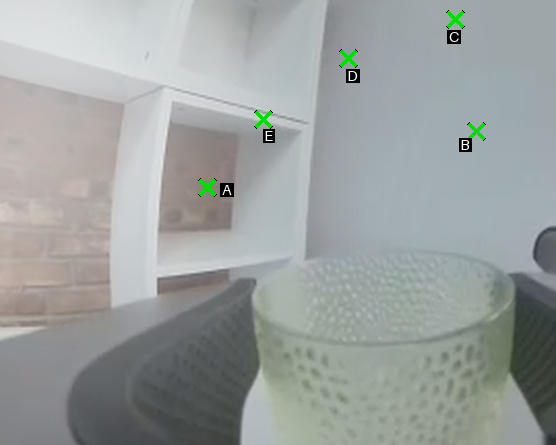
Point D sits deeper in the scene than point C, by 278 millimeters.
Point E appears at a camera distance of 543 millimeters.
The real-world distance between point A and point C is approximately 783 millimeters.
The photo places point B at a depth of 618 millimeters.
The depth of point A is 796 millimeters.
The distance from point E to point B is 505 millimeters.
